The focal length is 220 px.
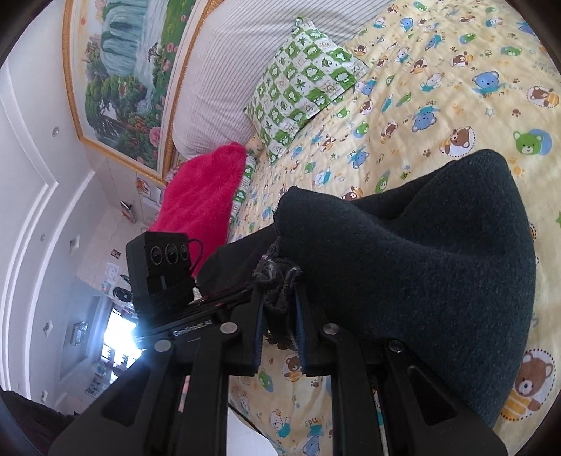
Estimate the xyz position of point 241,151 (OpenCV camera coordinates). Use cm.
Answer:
(-12.4, -26.2, 67.8)

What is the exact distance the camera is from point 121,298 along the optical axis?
2.278 m

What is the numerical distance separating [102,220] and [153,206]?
4.026 feet

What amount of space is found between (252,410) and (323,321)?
208 millimetres

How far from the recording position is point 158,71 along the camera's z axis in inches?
27.01

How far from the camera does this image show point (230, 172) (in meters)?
0.640

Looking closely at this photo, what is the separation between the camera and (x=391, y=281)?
9.2 centimetres

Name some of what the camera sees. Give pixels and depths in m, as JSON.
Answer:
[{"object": "pink blanket", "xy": [203, 186], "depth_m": 0.632}, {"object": "green checked pillow", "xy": [305, 77], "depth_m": 0.363}]

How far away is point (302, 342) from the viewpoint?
0.077 m

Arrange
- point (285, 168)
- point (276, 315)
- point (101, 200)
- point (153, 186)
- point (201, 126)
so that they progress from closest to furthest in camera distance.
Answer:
point (276, 315) → point (285, 168) → point (201, 126) → point (153, 186) → point (101, 200)

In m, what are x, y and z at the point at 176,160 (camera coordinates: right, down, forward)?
(-0.681, -0.472, 1.279)

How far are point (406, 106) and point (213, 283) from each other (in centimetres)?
42.4

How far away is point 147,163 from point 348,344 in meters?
1.784

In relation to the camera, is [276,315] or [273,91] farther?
[273,91]

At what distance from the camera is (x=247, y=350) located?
71 mm

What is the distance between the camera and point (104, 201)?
2.278 meters

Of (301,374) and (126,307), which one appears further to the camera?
(126,307)

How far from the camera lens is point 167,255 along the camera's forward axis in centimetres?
19.9
